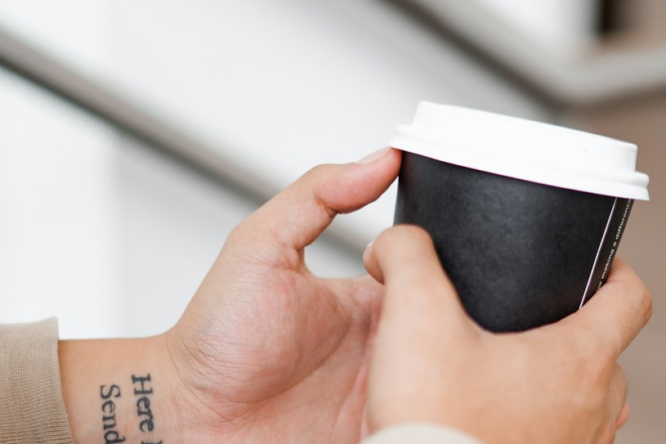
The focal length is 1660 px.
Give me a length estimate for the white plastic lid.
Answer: 87 millimeters.
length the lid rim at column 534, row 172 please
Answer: Around 90 millimeters long.
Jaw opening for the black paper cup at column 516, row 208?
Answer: About 87 millimeters.
